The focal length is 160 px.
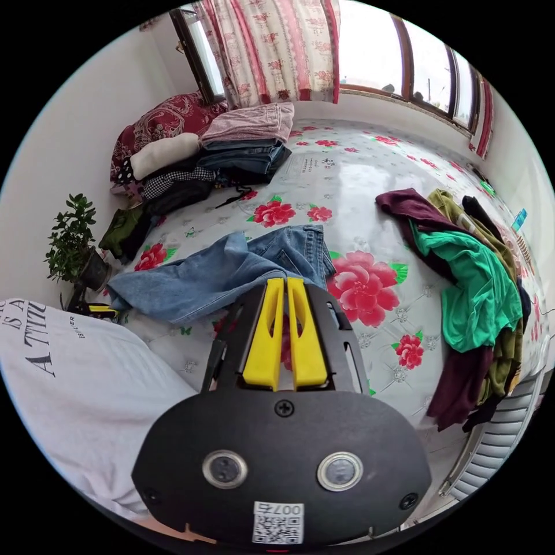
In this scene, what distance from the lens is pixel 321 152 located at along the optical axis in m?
0.979

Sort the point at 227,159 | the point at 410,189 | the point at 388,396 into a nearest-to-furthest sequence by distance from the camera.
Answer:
the point at 388,396
the point at 410,189
the point at 227,159

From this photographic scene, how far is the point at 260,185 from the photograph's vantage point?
85.0 cm

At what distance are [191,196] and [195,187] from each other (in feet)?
0.207

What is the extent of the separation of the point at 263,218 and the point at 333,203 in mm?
340

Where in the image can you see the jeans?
[214, 277]

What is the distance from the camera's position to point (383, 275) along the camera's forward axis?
49.5 cm

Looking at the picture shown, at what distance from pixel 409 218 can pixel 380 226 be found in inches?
5.48

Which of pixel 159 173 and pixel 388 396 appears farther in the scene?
pixel 159 173

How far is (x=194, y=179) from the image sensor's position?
79.6 cm

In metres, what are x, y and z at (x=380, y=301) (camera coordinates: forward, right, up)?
(0.460, 0.324, -0.056)

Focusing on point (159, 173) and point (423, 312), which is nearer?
point (423, 312)

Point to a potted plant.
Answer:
[75,243]

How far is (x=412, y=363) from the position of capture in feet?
1.166

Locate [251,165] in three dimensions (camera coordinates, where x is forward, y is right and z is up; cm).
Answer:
(74.3, -15.3, 65.0)

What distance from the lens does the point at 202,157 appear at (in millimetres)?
708

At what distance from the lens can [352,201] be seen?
2.232 feet

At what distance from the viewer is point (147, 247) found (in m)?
0.808

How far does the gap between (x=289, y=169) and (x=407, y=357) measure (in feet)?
3.741
